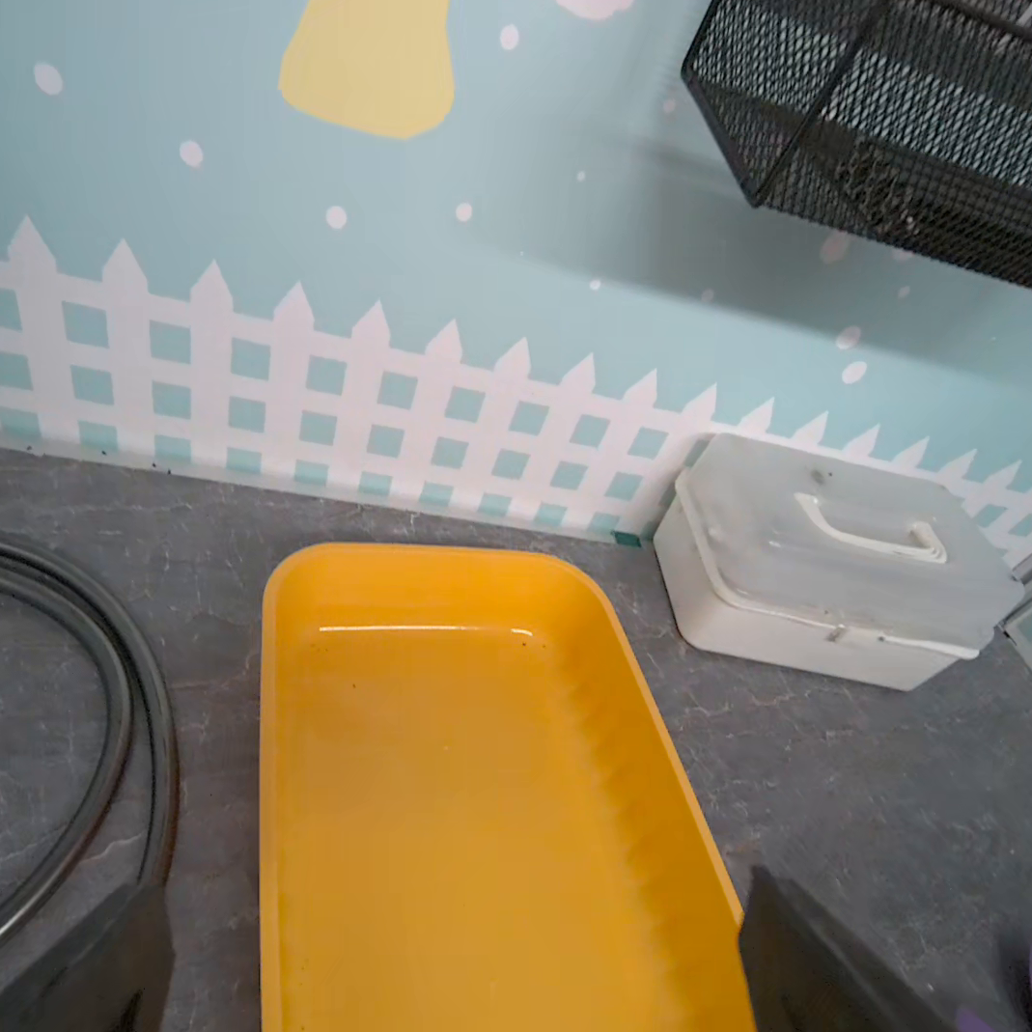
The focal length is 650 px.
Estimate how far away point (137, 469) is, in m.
0.527
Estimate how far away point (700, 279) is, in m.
0.507
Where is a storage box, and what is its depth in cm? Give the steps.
Pixel: (832, 566)
Edge pixels: (814, 671), (860, 464)
Size in the image = √((860 − 814)² + (671 − 464)²) = 212 px
Physical size ≈ 17.9 cm
Distance = focal length × physical size / size in the image = 650 × 17.9 / 212 = 54.9 cm
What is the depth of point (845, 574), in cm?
51.2
